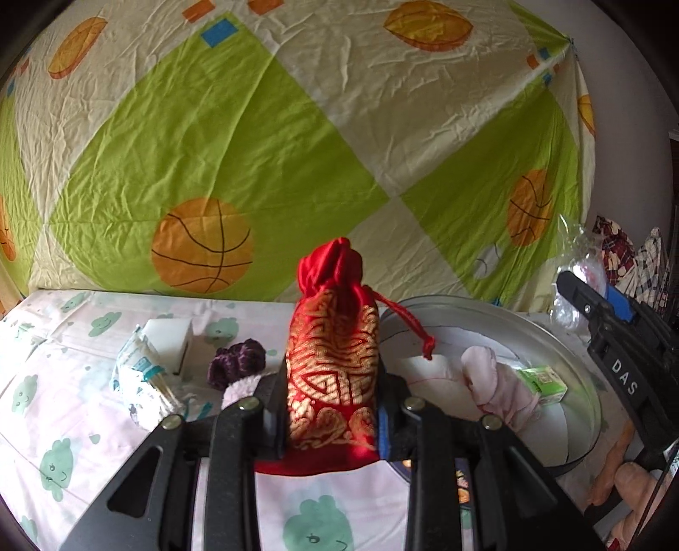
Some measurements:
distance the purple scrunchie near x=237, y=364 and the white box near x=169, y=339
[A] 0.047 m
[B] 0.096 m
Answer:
B
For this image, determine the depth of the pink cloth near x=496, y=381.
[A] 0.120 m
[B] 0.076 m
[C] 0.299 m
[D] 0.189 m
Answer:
D
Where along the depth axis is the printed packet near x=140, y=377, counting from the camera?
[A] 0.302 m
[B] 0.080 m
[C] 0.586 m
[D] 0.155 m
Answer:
D
